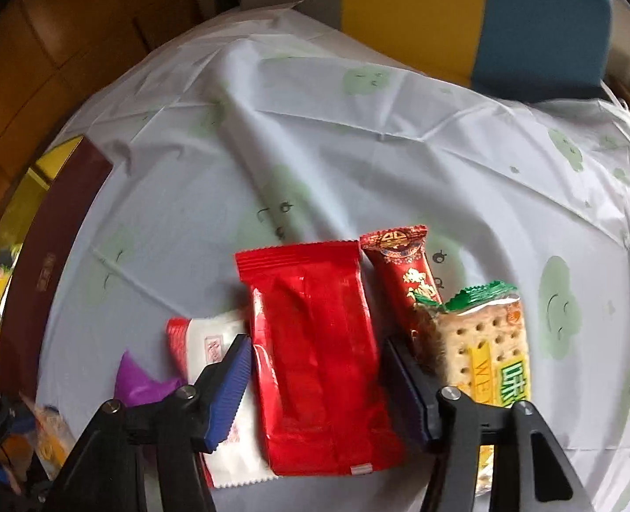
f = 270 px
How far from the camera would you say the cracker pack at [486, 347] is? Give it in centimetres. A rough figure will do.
9 centimeters

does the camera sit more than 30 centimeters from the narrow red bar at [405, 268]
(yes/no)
No

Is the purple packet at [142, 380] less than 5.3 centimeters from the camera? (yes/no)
No

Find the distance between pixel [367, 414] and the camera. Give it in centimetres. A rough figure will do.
9 centimeters

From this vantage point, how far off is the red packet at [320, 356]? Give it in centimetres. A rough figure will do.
10 centimeters

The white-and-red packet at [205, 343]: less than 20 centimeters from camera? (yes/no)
Yes

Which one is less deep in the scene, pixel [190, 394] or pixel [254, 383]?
Pixel [190, 394]

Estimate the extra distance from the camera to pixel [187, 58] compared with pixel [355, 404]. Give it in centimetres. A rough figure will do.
21 centimeters

